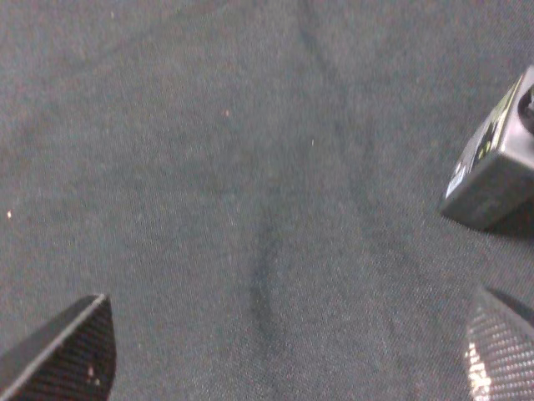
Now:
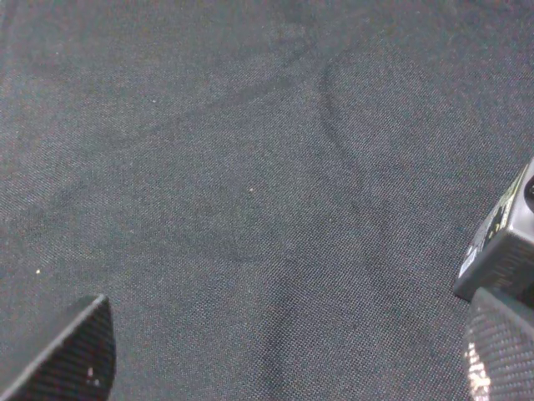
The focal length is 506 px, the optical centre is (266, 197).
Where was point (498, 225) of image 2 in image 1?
[489, 144]
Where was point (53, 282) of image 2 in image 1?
[27, 225]
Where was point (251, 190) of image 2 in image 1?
[227, 113]
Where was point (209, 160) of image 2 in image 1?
[179, 82]
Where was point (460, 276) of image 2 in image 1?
[447, 195]
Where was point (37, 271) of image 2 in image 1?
[9, 215]
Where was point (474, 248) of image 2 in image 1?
[462, 166]
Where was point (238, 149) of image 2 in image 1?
[210, 68]
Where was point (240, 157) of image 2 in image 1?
[213, 77]
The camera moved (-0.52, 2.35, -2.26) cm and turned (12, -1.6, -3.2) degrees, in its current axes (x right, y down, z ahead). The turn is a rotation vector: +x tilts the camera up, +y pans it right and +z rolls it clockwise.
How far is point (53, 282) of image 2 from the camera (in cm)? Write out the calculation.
In image 1: (27, 225)
Lens distortion: small
Without the rotation = (27, 225) rotated by (-12, 1.6, 3.2) degrees = (33, 320)
Disparity in y = 320 − 282 = 38 px
Pixels from centre = 320 − 197 = 123 px
Depth = (focal length × move down − pixels from centre × move ahead) ÷ disparity = (506 × 2.35 − 123 × (-2.26)) ÷ 38 = (1189.1 − (-277.98)) ÷ 38 = 1467.08 ÷ 38 = 38.6 cm
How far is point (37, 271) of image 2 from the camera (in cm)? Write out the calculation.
In image 1: (9, 215)
Lens distortion: small
Without the rotation = (9, 215) rotated by (-12, 1.6, 3.2) degrees = (16, 308)
Disparity in y = 308 − 271 = 37 px
Pixels from centre = 308 − 197 = 111 px
Depth = (focal length × move down − pixels from centre × move ahead) ÷ disparity = (506 × 2.35 − 111 × (-2.26)) ÷ 37 = (1189.1 − (-250.86)) ÷ 37 = 1439.96 ÷ 37 = 38.9 cm
